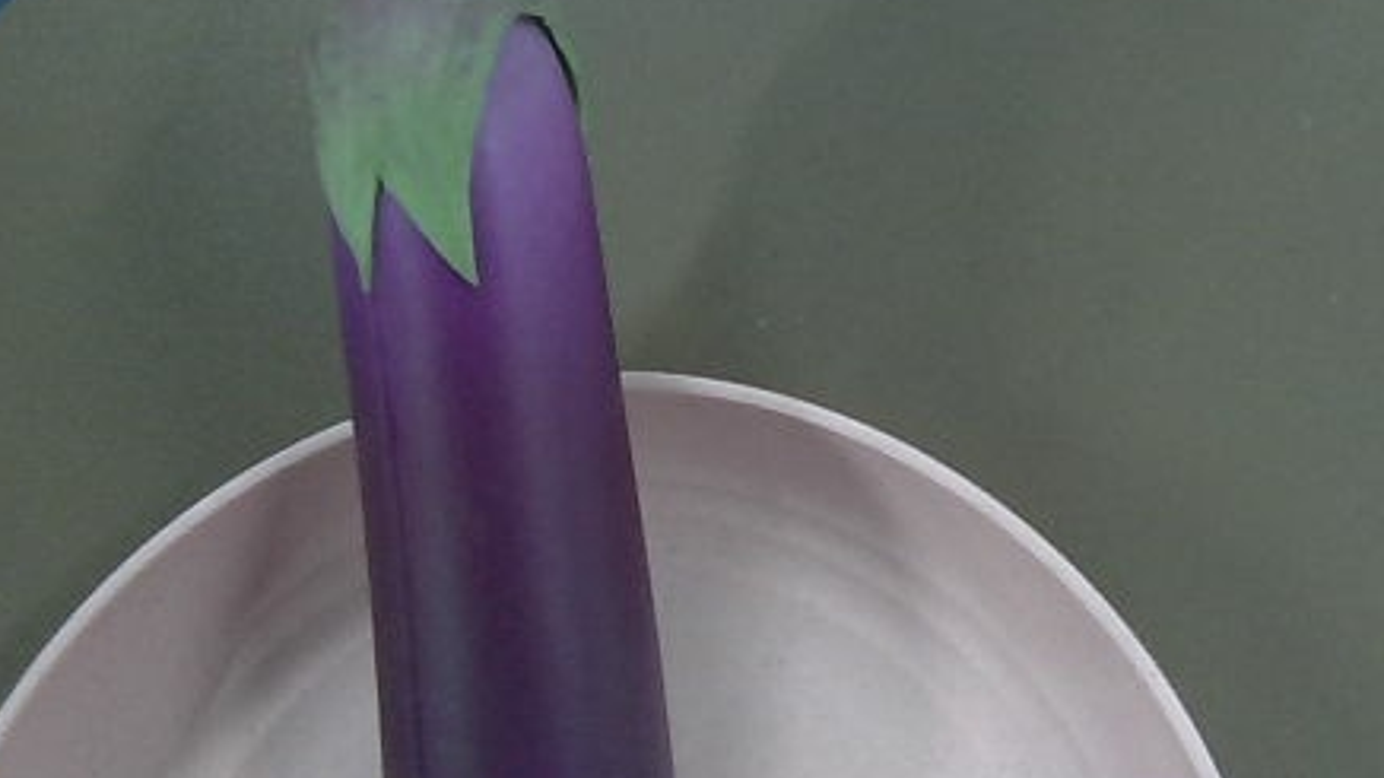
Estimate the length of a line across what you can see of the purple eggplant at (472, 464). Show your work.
True size: about 3.6 cm
Edge pixels: (359, 473), (629, 453)
Size in pixels = sqrt((629 - 359)^2 + (473 - 453)^2) = 271 px
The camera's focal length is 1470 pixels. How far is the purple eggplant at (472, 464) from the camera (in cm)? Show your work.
Distance = focal length * true size / size in pixels = 1470 * 3.6 / 271 = 19.5 cm
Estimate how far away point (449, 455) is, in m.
0.189
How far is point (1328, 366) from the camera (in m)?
0.251
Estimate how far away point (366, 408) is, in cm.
19.5
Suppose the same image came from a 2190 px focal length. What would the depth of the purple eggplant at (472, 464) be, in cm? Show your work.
Distance = focal length * true size / size in pixels = 2190 * 3.6 / 271 = 29.1 cm
